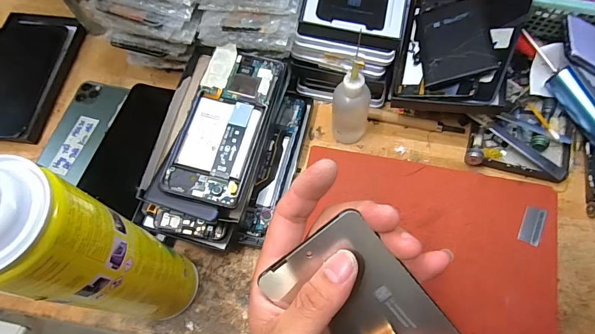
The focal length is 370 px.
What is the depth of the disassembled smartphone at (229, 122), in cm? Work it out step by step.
Edge pixels: (252, 54), (195, 217)
True span parallel to the image plane ≈ 16.1 cm
Apparent span = √((252 - 195)² + (217 - 54)²) = 173 px
Depth = focal length · true span / apparent span = 370 · 16.1 / 173 = 34.4 cm
